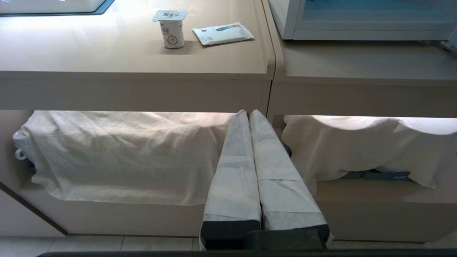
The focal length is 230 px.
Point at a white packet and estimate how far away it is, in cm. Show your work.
Location: (229, 33)
Edge pixels: (197, 37), (248, 30)
Apparent size = sqrt((248 - 197)**2 + (37 - 30)**2) = 51 px
Actual size ~ 12.2 cm
Depth = focal length * actual size / apparent size = 230 * 12.2 / 51 = 55.0 cm
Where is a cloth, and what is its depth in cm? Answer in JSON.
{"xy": [124, 157], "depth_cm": 77.7}
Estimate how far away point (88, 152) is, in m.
0.782
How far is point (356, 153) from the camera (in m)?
0.743
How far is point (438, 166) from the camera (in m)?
0.737
